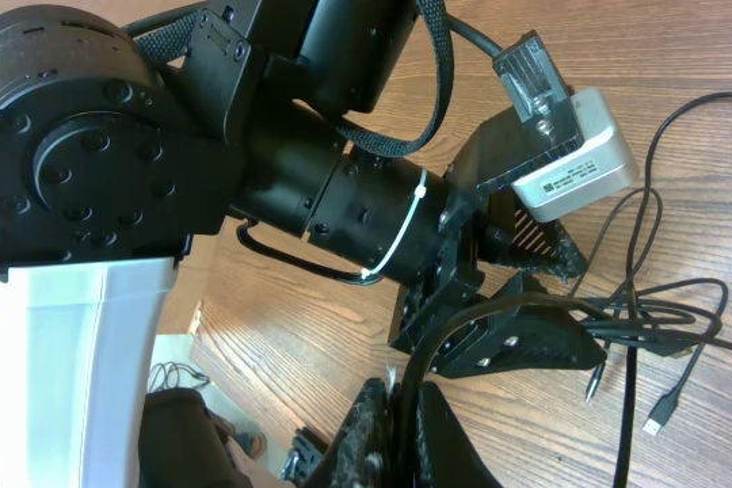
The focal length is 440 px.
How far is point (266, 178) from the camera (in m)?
0.182
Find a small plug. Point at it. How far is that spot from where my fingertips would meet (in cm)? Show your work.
Where the fingertips would meet: pixel (411, 403), depth: about 9.5 cm
Small plug: pixel (667, 404), depth: about 40.6 cm
Ahead = object depth - fingertip depth = 40.6 - 9.5 = 31.1 cm
Right of the fingertips: about 23.8 cm
Down from the fingertips: about 11.7 cm
Total distance = sqrt(ahead^2 + right^2 + down^2) = sqrt(31.1^2 + 23.8^2 + 11.7^2) = 40.9 cm
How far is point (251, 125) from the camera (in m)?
0.177
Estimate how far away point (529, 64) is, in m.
0.174
